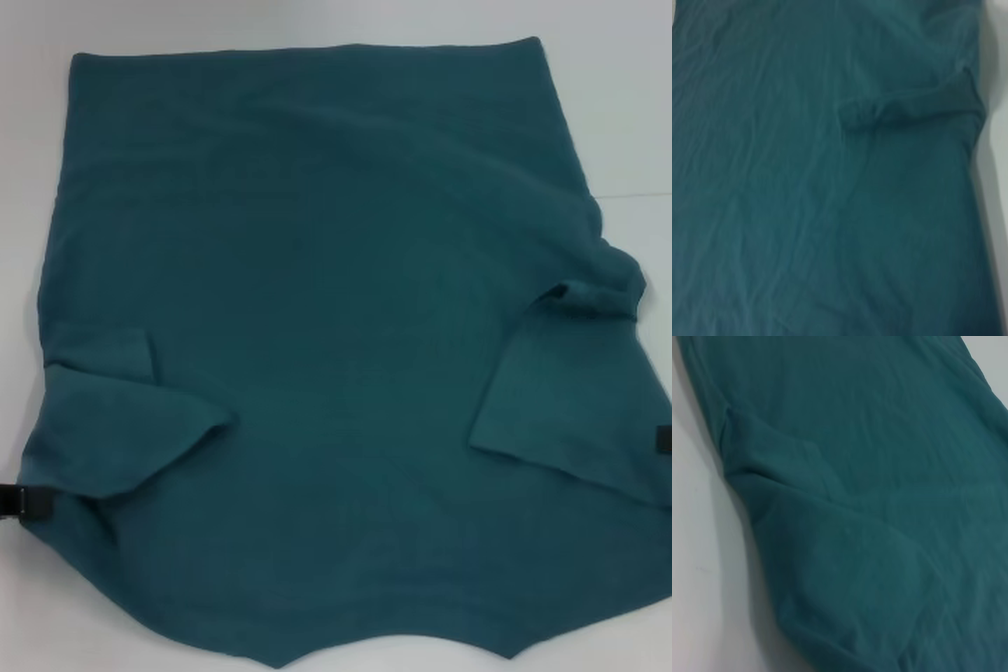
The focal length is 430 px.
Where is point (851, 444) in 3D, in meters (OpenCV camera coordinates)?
(0.009, -0.049, 0.351)

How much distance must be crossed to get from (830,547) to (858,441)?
0.444ft

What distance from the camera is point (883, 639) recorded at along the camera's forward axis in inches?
9.95

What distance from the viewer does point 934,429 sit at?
464 millimetres

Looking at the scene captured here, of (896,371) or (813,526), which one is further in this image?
(896,371)

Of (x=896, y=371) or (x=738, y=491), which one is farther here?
(x=896, y=371)

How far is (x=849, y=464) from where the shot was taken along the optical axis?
1.098 feet

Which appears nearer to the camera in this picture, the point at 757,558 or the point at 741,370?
the point at 757,558

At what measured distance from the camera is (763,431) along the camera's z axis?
0.282 m

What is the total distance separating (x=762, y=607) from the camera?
0.743 ft

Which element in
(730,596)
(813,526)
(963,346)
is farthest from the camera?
(963,346)

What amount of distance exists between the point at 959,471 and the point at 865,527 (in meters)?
0.208

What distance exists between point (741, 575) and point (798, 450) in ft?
0.350

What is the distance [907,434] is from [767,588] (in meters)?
0.245

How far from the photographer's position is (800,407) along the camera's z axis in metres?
0.333

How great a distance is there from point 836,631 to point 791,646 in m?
0.026

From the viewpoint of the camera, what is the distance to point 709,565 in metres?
0.219

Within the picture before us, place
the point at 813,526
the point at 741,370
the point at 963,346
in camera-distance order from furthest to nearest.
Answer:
the point at 963,346, the point at 741,370, the point at 813,526

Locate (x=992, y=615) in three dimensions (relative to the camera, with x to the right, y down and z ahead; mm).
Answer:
(124, 91, 353)

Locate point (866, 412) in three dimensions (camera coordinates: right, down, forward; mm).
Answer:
(24, -84, 394)

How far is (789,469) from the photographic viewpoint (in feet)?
0.902

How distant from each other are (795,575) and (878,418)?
216 mm

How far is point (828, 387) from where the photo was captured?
0.375m
